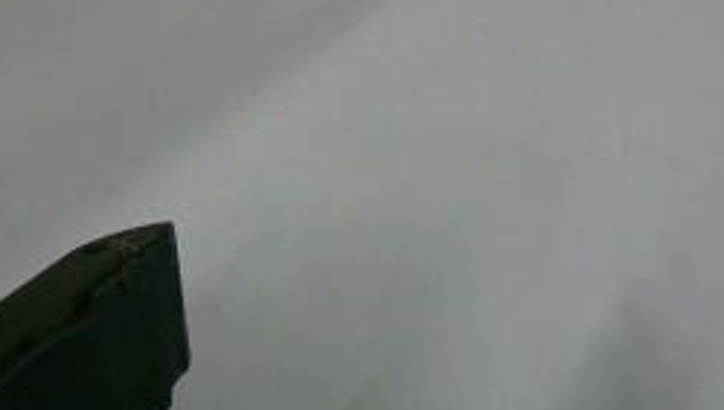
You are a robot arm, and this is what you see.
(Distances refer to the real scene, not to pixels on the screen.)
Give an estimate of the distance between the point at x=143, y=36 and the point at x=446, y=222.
4.3 inches
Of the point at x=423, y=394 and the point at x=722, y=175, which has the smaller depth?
The point at x=423, y=394
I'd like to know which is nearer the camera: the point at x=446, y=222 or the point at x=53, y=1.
The point at x=446, y=222
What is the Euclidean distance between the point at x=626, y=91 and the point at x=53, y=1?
7.0 inches
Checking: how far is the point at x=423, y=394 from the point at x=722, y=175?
4.2 inches
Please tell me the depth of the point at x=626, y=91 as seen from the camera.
7.3 inches
